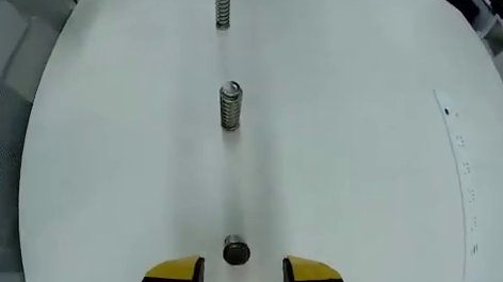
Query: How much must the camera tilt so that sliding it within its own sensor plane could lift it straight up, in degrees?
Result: about 69 deg
